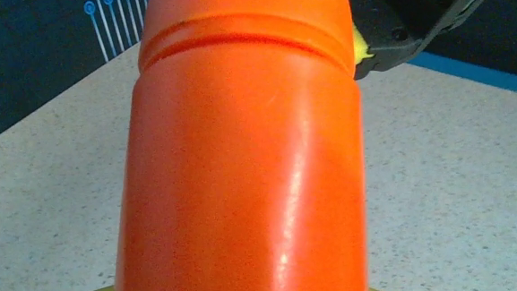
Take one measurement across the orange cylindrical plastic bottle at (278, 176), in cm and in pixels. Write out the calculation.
Actual span: about 4.7 cm
Edge pixels: (125, 176), (363, 176)
Span in pixels = 363 - 125 = 238 px
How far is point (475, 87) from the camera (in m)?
0.492
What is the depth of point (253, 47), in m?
0.059
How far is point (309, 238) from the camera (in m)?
0.058
